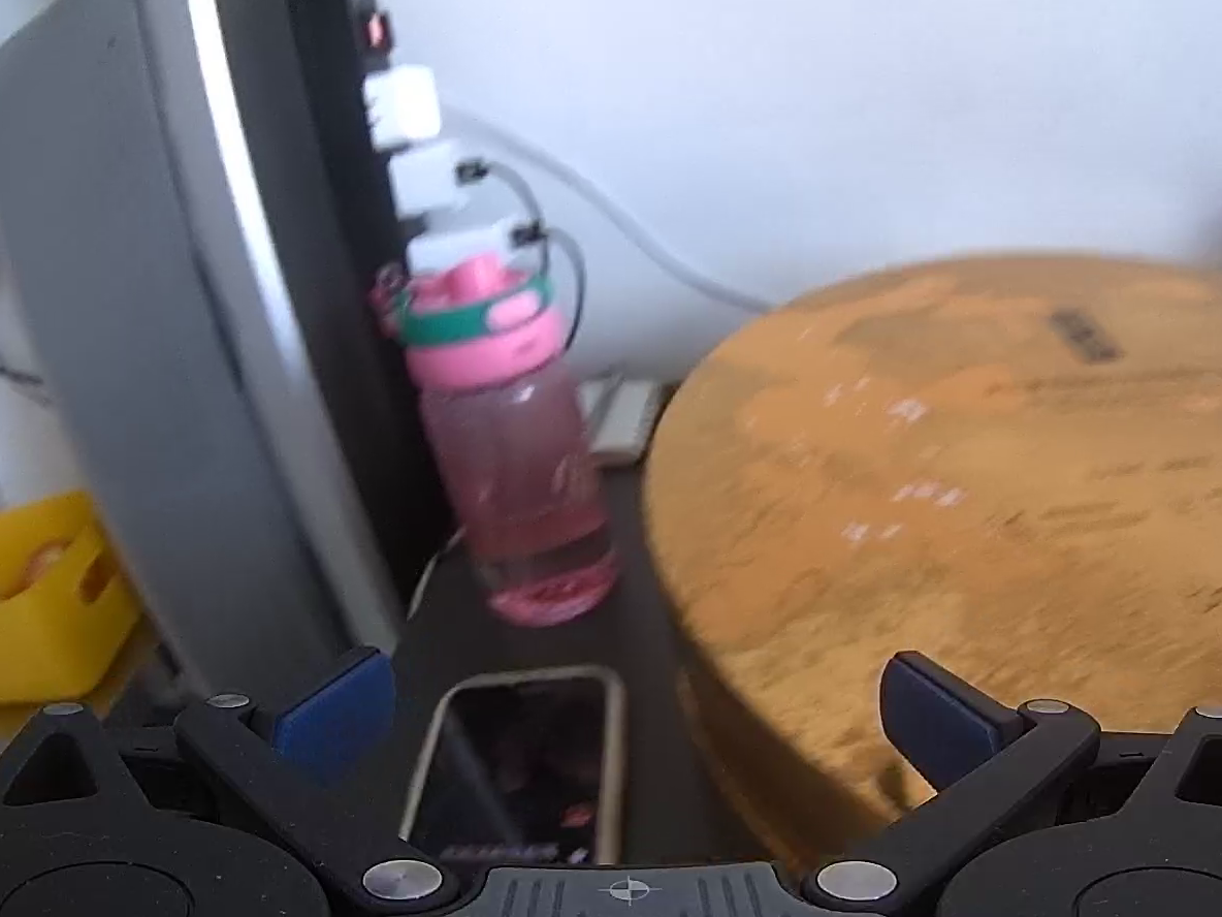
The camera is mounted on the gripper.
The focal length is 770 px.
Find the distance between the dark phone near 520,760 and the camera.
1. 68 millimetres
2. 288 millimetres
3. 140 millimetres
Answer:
2. 288 millimetres
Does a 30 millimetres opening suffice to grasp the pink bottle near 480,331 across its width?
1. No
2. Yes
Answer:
1. No
